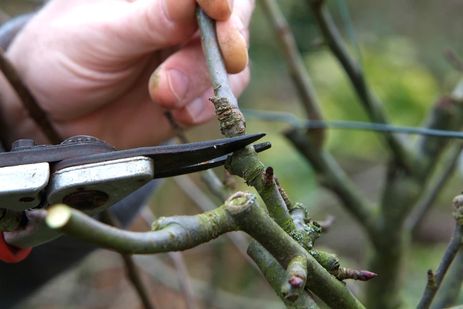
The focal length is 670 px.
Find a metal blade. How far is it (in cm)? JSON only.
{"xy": [171, 153], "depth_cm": 25.2}
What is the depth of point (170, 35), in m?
0.346
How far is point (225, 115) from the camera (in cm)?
25.8
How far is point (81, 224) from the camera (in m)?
0.189
